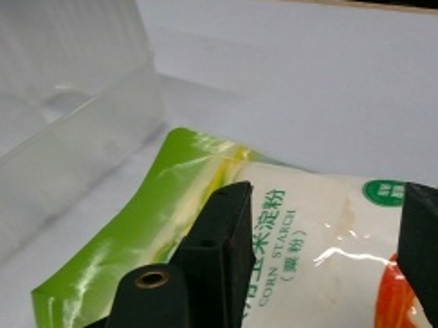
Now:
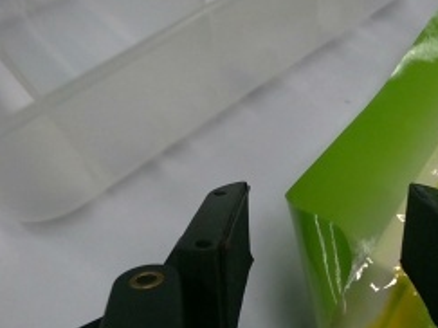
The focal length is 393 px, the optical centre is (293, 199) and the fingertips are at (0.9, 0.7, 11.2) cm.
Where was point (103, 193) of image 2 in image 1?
out of view
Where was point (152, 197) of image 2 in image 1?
out of view
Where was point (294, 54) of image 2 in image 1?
[83, 185]
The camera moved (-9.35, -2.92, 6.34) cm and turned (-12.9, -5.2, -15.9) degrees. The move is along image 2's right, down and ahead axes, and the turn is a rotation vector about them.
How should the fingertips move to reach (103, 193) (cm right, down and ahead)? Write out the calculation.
Match in image 1: out of view, so can't triangulate
Estimated depth ≈ 14.3 cm
Right of the camera = (x - centre x) * depth / focal length = (103 - 293) * 14.3 / 393 = -6.9 cm
Down from the camera = (y - centre y) * depth / focal length = (193 - 199) * 14.3 / 393 = -0.2 cm
Offset = (right, down, depth) - fingertips = (-6.9, -0.2, 14.3) - (0.9, 0.7, 11.2) = (-7.8, -0.9, 3.1) cm
Between the fingers? no
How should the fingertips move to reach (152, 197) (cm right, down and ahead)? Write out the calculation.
Match in image 1: out of view, so can't triangulate
Estimated depth ≈ 14.1 cm
Right of the camera = (x - centre x) * depth / focal length = (152 - 293) * 14.1 / 393 = -5.1 cm
Down from the camera = (y - centre y) * depth / focal length = (197 - 199) * 14.1 / 393 = -0.1 cm
Offset = (right, down, depth) - fingertips = (-5.1, -0.1, 14.1) - (0.9, 0.7, 11.2) = (-6.0, -0.8, 2.9) cm
Between the fingers? no
